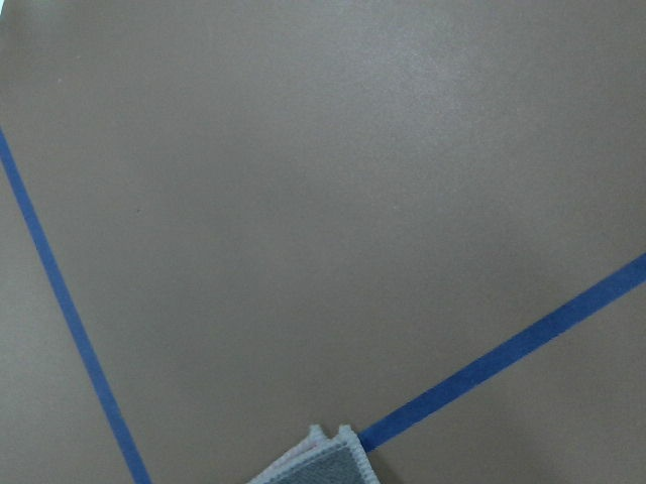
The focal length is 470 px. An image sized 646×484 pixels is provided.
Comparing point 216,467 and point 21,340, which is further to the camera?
point 21,340

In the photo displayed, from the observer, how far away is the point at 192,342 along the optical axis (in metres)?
0.273

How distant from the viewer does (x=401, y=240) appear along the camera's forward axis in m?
0.245

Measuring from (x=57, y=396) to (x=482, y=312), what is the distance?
0.265m

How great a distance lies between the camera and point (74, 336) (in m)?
0.299

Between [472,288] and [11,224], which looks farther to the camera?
[11,224]

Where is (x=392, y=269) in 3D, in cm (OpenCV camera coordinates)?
(3.6, 1.5, 24.4)

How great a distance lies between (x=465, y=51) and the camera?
0.820ft

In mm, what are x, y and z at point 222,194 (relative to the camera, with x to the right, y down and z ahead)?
(-61, -28, 282)

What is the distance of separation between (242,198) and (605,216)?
19.0 cm

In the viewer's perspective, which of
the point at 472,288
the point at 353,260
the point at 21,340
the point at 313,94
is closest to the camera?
the point at 472,288

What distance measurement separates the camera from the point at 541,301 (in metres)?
0.221

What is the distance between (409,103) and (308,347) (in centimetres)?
14.4

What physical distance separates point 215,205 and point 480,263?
0.156m

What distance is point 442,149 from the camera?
24.6cm

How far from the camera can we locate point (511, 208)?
0.231 m

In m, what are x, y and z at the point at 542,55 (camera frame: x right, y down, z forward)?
(0.112, -0.094, 0.238)

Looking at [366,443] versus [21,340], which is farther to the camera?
[21,340]

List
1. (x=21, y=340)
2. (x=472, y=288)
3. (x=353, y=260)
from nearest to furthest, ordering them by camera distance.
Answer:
(x=472, y=288) < (x=353, y=260) < (x=21, y=340)

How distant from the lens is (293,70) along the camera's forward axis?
280mm

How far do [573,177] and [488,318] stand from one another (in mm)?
79

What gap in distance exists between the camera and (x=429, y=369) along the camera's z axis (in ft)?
0.758

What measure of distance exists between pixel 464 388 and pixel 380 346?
0.045 m
